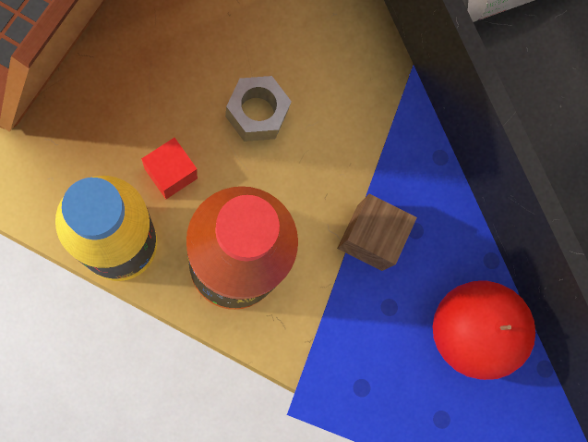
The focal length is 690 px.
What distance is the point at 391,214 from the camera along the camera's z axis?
0.45 metres

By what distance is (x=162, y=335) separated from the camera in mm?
1139

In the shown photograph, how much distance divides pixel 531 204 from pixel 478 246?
2.68 inches

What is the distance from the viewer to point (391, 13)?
0.51 metres

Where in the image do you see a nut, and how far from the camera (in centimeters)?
(262, 92), 47.8 centimeters

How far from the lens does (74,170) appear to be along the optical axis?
0.46m

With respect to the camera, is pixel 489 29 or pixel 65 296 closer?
pixel 489 29

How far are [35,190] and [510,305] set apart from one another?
1.031 ft

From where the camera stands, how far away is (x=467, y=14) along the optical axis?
17.20 inches

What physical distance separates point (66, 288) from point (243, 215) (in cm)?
88.7

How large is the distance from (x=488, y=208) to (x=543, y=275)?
2.38 inches

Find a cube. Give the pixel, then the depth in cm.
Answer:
(170, 168), 44.6 cm

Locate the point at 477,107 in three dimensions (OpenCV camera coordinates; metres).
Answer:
(0.116, -0.071, 0.445)

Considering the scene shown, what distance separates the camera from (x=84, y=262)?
0.37 meters

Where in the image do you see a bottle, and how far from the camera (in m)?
[107, 227], 0.343 m

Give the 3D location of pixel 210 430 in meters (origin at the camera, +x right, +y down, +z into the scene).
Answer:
(-0.135, 0.340, 1.120)

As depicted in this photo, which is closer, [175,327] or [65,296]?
[175,327]

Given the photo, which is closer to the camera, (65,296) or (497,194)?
(497,194)

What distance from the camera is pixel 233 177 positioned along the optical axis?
18.76 inches

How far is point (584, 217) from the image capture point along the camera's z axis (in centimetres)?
49.9
